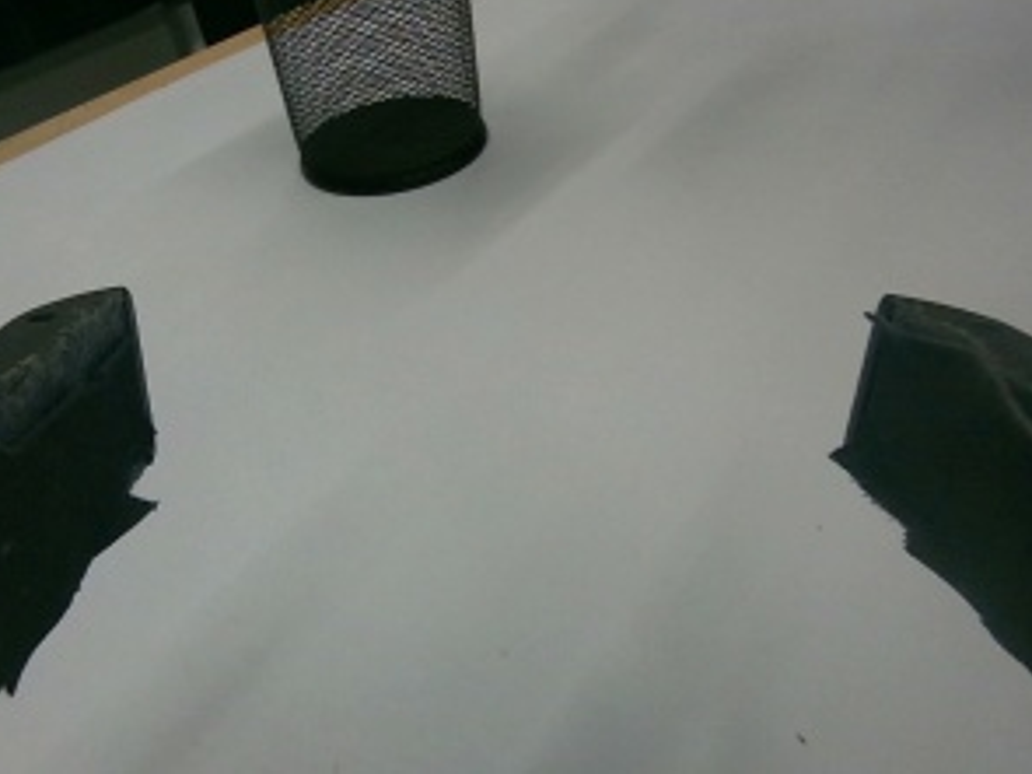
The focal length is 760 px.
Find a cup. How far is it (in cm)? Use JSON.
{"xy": [379, 54], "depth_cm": 28.4}
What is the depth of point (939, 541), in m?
0.077
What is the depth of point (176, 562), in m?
0.182
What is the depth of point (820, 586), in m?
0.153
